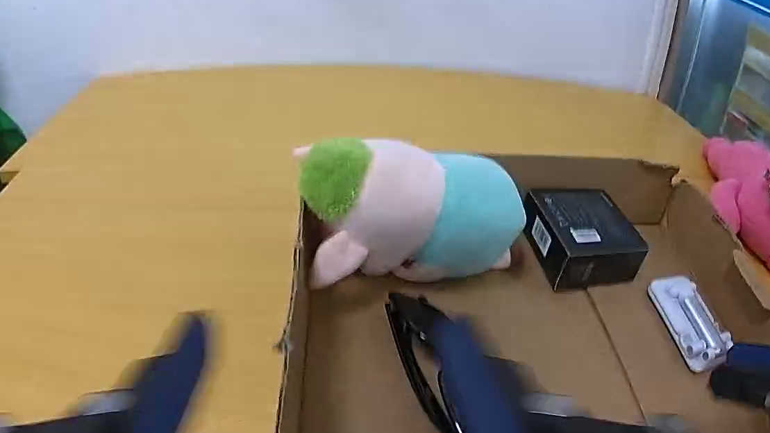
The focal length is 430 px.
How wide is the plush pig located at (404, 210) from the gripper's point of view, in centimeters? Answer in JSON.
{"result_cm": 10.7}
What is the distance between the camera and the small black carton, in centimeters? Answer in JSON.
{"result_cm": 32.2}
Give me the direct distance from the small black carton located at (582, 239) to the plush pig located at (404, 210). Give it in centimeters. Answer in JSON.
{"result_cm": 17.5}
